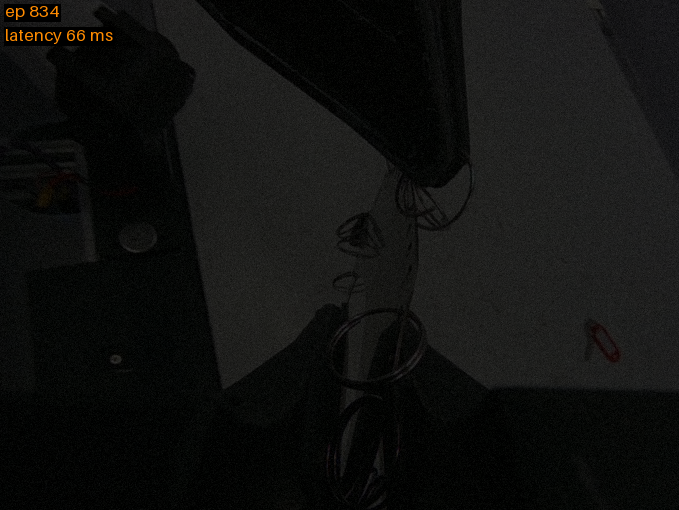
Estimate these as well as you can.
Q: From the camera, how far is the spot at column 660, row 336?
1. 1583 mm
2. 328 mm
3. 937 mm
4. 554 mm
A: 4
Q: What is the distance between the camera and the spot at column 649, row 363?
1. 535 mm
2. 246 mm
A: 1
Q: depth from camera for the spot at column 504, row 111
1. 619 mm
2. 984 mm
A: 1
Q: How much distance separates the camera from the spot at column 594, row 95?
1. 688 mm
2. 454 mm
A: 1
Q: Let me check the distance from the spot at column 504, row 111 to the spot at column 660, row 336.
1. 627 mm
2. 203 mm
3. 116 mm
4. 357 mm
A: 4
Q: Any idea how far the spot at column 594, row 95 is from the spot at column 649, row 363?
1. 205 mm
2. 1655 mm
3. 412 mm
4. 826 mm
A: 3
